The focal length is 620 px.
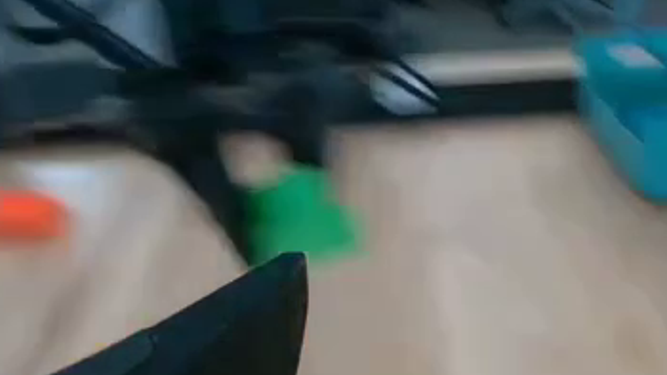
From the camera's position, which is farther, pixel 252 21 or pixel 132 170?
pixel 132 170

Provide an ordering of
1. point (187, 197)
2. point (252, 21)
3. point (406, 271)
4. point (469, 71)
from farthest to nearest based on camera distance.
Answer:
point (469, 71) → point (187, 197) → point (406, 271) → point (252, 21)

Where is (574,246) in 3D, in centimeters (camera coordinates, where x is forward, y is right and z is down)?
(42.3, 17.3, 4.3)

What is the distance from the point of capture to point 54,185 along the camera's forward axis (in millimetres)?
588

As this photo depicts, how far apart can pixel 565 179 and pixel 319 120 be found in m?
0.296

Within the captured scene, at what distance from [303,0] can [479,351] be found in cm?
22.4

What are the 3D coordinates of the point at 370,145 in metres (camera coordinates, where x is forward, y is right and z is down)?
(0.586, 0.037, -0.040)

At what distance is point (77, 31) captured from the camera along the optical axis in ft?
1.934

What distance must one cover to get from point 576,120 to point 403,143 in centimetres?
17.7

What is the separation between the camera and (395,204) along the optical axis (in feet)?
1.629

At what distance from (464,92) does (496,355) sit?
34.5 cm

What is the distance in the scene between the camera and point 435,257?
434 mm

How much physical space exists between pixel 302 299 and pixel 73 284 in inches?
15.74

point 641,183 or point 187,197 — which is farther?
point 187,197

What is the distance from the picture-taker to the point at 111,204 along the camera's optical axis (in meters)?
0.547

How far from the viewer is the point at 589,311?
369mm

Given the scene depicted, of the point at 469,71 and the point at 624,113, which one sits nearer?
the point at 624,113

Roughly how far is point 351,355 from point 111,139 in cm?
39.0

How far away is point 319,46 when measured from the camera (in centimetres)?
26.9

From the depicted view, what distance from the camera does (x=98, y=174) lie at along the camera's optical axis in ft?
1.957

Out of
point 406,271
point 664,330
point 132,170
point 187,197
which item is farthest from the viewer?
point 132,170

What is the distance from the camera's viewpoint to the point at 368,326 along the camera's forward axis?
386 mm

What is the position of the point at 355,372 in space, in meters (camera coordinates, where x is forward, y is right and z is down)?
(0.357, 0.014, 0.105)
